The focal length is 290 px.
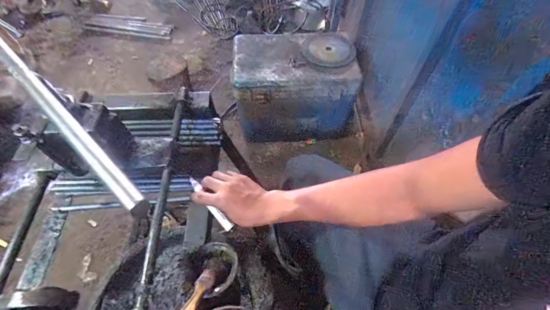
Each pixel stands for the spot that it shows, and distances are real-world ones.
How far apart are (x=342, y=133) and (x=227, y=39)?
0.911m

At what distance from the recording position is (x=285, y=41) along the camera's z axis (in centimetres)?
117.0

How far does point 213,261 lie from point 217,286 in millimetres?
41

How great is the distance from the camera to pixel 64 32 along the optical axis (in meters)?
1.888

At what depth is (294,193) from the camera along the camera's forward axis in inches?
19.03

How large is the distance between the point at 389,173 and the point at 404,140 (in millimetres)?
782

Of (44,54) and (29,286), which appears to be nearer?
(29,286)

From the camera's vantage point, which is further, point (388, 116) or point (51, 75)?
point (51, 75)

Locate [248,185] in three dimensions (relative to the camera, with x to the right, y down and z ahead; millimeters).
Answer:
(-46, 53, 502)

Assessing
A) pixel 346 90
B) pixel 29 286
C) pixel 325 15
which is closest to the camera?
pixel 29 286

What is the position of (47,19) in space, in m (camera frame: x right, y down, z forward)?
(-1.540, -0.915, 1.948)

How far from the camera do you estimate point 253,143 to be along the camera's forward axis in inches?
57.10

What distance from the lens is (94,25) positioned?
1887 mm

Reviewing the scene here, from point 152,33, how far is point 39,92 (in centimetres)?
182.0

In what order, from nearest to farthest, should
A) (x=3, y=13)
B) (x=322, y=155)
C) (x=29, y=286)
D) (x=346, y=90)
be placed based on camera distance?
(x=29, y=286)
(x=346, y=90)
(x=322, y=155)
(x=3, y=13)

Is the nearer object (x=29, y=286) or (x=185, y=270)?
(x=185, y=270)

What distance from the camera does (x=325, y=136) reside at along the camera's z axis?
1.335 m

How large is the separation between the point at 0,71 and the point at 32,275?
1.949m

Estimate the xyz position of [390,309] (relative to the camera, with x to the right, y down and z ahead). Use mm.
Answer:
(168, 225, 418)

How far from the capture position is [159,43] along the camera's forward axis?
1.849 m

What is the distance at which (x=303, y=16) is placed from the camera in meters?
1.763

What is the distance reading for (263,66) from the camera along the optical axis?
1.086m

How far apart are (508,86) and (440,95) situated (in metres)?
0.205
